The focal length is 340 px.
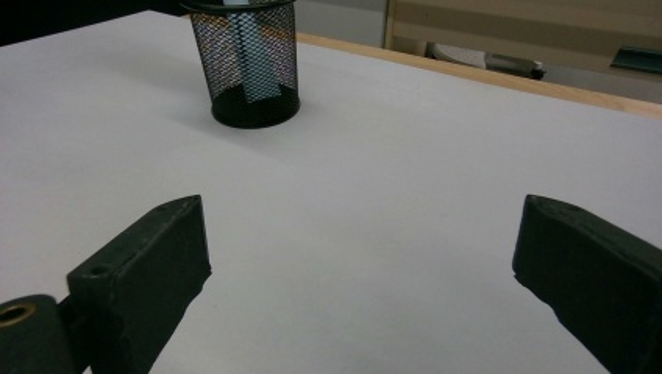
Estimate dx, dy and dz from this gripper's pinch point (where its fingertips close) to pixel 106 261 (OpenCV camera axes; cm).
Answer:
(-4.9, 0.7, -5.2)

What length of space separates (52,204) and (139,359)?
21.8cm

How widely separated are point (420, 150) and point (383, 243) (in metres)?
0.10

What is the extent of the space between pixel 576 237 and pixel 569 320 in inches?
0.79

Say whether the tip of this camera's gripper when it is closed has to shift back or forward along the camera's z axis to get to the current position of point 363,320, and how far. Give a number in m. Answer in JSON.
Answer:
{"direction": "forward", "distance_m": 0.052}

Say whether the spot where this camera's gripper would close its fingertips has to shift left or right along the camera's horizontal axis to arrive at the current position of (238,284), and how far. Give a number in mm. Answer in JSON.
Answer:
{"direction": "left", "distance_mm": 57}

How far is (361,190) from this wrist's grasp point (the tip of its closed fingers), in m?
0.12

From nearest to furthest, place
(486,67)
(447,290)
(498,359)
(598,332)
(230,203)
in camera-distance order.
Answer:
(598,332)
(498,359)
(447,290)
(230,203)
(486,67)

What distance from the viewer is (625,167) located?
256 millimetres

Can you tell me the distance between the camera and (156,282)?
0.225 ft

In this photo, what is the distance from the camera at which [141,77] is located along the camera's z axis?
378mm

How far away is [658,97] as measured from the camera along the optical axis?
159.4 centimetres

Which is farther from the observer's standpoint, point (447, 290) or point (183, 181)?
point (183, 181)

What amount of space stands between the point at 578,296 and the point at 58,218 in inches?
10.48

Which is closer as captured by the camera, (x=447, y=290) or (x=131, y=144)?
(x=447, y=290)

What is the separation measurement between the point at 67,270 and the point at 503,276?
23.7 cm

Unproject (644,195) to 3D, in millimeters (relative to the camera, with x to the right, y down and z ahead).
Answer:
(215, 6, 231)

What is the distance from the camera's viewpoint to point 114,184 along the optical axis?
0.24 m

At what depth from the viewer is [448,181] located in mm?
243

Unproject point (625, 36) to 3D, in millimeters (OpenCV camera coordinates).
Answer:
(927, -472, 1061)

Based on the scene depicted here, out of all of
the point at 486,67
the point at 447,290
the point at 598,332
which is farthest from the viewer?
the point at 486,67

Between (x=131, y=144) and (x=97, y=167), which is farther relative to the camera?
(x=131, y=144)

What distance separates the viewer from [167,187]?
0.775ft

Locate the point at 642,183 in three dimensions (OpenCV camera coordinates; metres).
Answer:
(0.223, -0.002, 0.241)

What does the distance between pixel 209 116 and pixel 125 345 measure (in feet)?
0.92

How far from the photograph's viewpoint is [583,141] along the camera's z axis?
28.2 centimetres

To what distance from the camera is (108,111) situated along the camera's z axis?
31.8 centimetres
